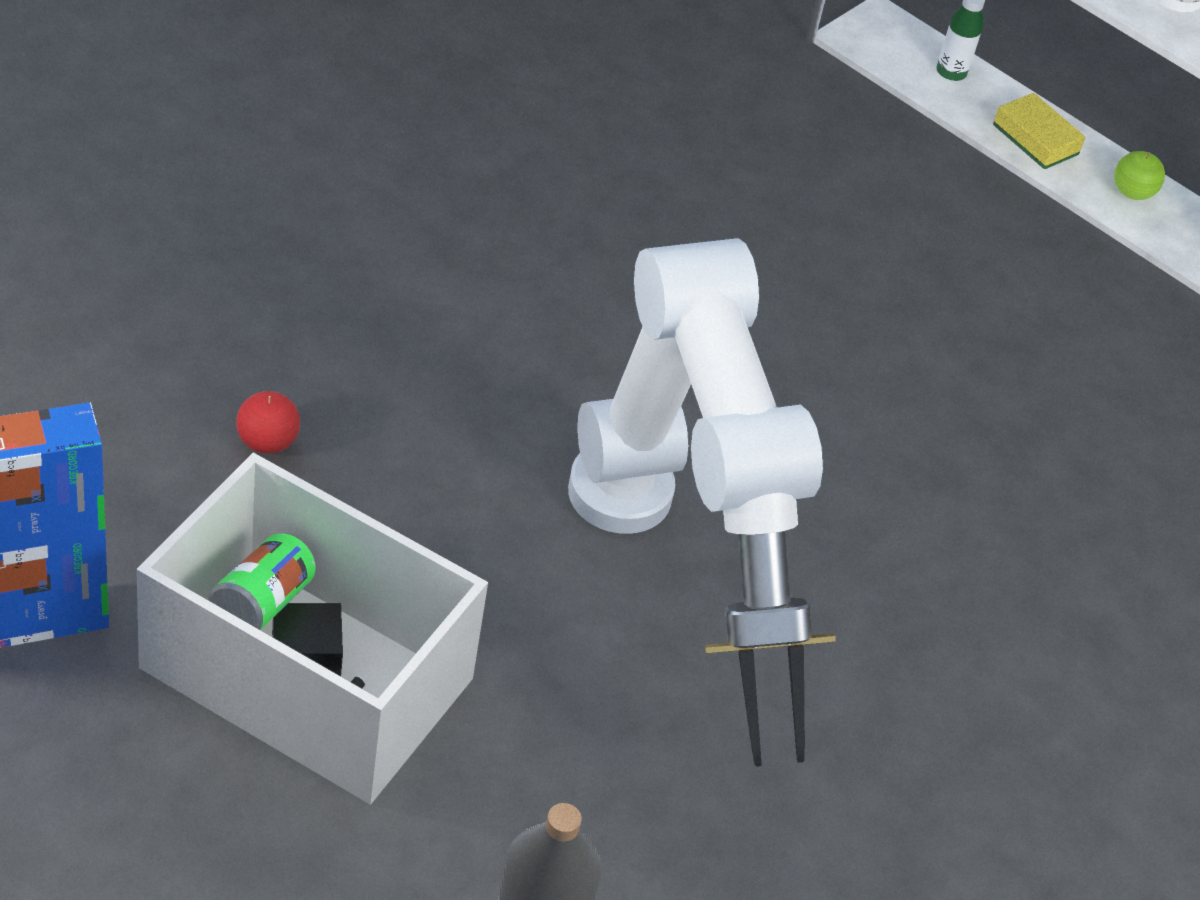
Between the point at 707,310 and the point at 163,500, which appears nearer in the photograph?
the point at 707,310

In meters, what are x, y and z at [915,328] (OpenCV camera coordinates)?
(0.413, -0.159, 2.964)

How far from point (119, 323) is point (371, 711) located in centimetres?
76.1

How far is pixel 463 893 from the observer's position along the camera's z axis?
2308mm

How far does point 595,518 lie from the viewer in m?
2.647

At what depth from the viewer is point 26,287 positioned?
2795 mm

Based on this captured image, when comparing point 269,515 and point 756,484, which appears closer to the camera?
point 756,484

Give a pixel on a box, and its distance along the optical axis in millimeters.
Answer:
(312, 632), 2435 millimeters

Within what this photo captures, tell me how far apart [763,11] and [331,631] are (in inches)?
54.19

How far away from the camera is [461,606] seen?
7.674ft

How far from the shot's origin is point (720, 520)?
269.4 centimetres

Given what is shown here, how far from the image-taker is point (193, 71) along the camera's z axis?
3.112m

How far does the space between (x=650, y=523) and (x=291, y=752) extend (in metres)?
0.526

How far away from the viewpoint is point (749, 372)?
7.434 feet

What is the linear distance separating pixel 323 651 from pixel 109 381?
0.507 metres

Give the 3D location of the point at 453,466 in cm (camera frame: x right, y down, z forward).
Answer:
(-17.4, 2.0, 269.4)

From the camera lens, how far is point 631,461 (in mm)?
2582

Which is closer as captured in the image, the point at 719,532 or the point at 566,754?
the point at 566,754
